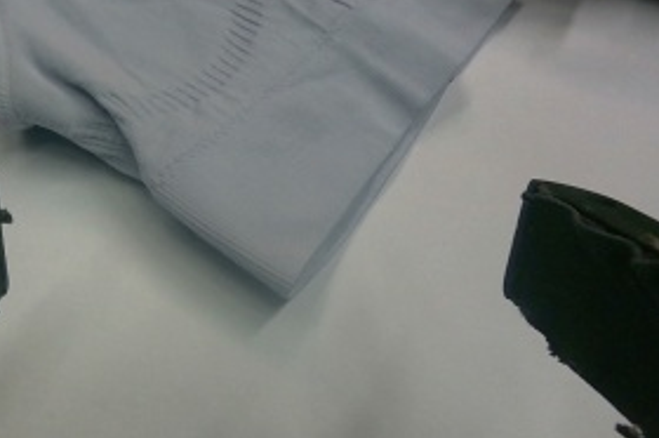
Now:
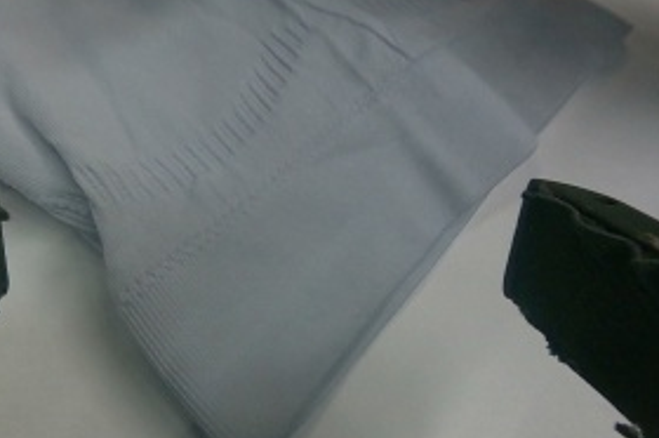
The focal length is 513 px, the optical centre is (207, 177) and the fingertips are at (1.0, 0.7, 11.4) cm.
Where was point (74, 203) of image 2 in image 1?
[100, 132]
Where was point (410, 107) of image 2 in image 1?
[359, 41]
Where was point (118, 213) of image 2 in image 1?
[143, 123]
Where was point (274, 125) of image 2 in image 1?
[253, 63]
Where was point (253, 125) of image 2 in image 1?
[235, 65]
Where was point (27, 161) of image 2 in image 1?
[56, 100]
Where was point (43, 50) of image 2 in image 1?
[55, 26]
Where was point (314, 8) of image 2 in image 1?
out of view
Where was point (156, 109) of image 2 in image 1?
[156, 59]
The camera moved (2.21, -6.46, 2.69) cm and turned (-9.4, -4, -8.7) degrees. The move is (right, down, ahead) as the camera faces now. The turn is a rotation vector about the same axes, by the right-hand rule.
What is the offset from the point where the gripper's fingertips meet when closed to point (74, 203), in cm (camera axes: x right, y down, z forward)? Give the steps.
Match in image 1: (100, 132)
Lens distortion: small
With the camera's turn undone = (100, 132) rotated by (9.4, 4, 8.7) degrees = (149, 33)
Shift in y = 33 - 203 = -170 px
Pixels from centre = 33 - 177 = -144 px
Depth = (focal length × move down - pixels from centre × move ahead) / shift = (513 × (-6.46) - (-144) × 2.69) / (-170) = (-3313.98 - (-387.36)) / (-170) = -2926.62 / (-170) = 17.2 cm
Right of the camera = (x - centre x) × depth / focal length = (74 - 207) × 17.2 / 513 = -4.5 cm
Down from the camera = (y - centre y) × depth / focal length = (203 - 177) × 17.2 / 513 = 0.9 cm
From the fingertips = (right, down, depth) - fingertips = (-4.5, 0.9, 17.2) - (1.0, 0.7, 11.4) = (-5.5, 0.2, 5.8) cm
Between the fingers? no
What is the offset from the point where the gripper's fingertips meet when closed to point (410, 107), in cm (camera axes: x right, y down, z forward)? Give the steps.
Match in image 1: (359, 41)
Lens distortion: small
With the camera's turn undone = (359, 41) rotated by (9.4, 4, 8.7) degrees = (436, -28)
Shift in y = -28 - 107 = -135 px
Pixels from centre = -28 - 177 = -205 px
Depth = (focal length × move down - pixels from centre × move ahead) / shift = (513 × (-6.46) - (-205) × 2.69) / (-135) = (-3313.98 - (-551.45)) / (-135) = -2762.53 / (-135) = 20.5 cm
Right of the camera = (x - centre x) × depth / focal length = (410 - 207) × 20.5 / 513 = 8.1 cm
Down from the camera = (y - centre y) × depth / focal length = (107 - 177) × 20.5 / 513 = -2.8 cm
From the fingertips = (right, down, depth) - fingertips = (8.1, -2.8, 20.5) - (1.0, 0.7, 11.4) = (7.1, -3.5, 9.1) cm
Between the fingers? no
